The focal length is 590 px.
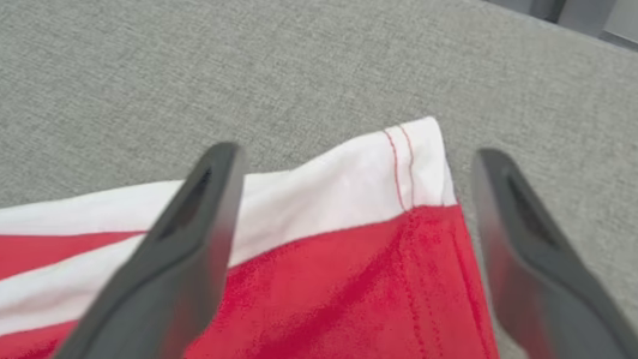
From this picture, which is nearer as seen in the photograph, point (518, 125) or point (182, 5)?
point (518, 125)

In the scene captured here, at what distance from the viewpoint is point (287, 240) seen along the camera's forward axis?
18.1cm

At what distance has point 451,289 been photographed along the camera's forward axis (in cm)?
17.4

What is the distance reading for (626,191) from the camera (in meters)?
0.191

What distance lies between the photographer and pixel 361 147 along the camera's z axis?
0.185 metres

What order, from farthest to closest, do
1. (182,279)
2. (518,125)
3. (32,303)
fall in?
1. (518,125)
2. (32,303)
3. (182,279)

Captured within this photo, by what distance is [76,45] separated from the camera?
244 millimetres

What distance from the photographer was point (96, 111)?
226 millimetres

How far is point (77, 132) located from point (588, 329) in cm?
19.7

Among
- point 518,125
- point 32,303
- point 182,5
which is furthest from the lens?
point 182,5

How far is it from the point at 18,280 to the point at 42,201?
46mm

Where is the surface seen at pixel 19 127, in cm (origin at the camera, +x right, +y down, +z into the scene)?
(-11.1, -2.0, 22.5)

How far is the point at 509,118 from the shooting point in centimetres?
20.9

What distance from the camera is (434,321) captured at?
17.2 cm

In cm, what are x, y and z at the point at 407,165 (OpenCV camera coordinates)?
(2.8, -0.5, 18.6)

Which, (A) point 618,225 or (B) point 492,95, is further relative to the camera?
(B) point 492,95

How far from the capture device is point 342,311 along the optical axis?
17.8cm

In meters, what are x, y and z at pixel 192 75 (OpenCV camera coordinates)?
(-0.049, -0.041, 0.231)

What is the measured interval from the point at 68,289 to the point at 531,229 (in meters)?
0.131

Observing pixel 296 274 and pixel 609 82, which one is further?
pixel 609 82

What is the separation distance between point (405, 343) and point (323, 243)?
3.8cm

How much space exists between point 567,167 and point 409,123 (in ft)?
0.189
